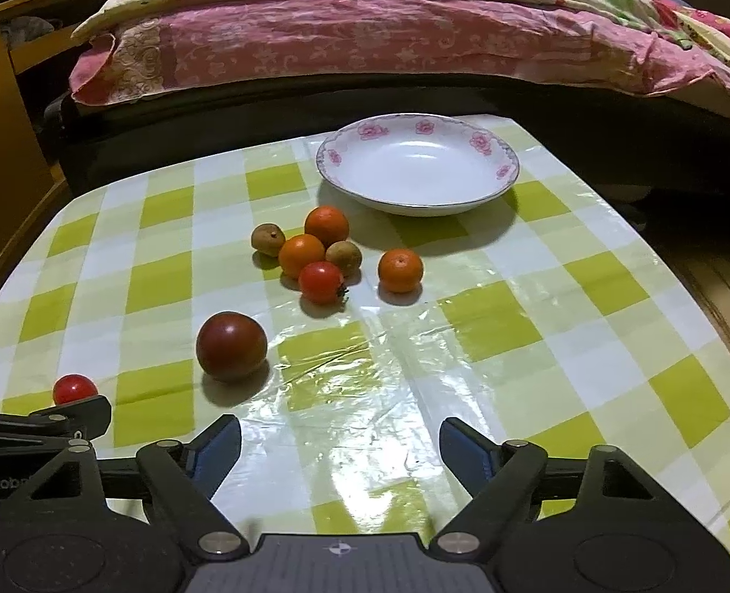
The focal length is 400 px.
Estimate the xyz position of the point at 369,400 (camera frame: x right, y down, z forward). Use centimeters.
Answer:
(0.3, 5.8, 22.1)

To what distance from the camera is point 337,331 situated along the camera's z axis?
0.26m

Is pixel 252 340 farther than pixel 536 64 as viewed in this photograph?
No

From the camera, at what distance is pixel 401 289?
0.886 ft

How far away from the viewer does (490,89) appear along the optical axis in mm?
446

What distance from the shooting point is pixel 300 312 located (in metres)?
0.27

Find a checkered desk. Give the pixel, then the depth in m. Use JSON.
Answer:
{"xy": [532, 289], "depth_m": 0.275}

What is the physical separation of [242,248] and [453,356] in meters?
0.19

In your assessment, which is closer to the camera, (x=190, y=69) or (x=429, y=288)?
(x=429, y=288)

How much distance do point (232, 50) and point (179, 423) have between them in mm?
392

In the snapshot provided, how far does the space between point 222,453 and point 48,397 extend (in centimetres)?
20.9

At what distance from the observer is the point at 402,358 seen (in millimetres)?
240

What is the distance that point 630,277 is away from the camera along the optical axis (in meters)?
0.28

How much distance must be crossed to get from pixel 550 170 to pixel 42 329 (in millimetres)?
498

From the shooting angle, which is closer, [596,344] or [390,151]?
[596,344]

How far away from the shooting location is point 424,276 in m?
0.29

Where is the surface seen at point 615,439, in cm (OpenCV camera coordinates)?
(14.7, 7.9, 19.2)

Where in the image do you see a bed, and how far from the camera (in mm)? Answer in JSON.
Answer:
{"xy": [395, 37], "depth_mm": 401}

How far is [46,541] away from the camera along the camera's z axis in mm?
40
